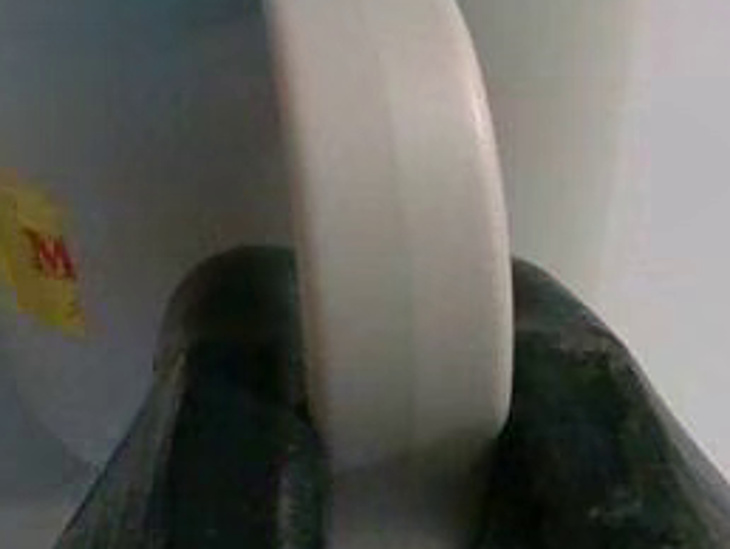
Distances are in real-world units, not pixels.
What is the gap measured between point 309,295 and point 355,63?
1.4 cm

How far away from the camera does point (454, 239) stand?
6.6cm

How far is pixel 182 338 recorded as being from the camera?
0.078 meters

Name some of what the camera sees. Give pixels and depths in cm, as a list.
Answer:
- white handle (389,157): 6.6 cm

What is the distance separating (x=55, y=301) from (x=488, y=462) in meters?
0.066

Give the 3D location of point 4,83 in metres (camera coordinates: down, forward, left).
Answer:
(-0.018, 0.108, 0.035)

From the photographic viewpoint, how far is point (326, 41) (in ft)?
0.230

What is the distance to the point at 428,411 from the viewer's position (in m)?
0.069

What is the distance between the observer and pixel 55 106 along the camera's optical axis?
10.5 centimetres

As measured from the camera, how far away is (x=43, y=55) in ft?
0.334

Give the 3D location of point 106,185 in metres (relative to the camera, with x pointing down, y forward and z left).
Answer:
(-0.009, 0.108, 0.025)

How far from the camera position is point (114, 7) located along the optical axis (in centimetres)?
9.5

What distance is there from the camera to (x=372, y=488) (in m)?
0.072
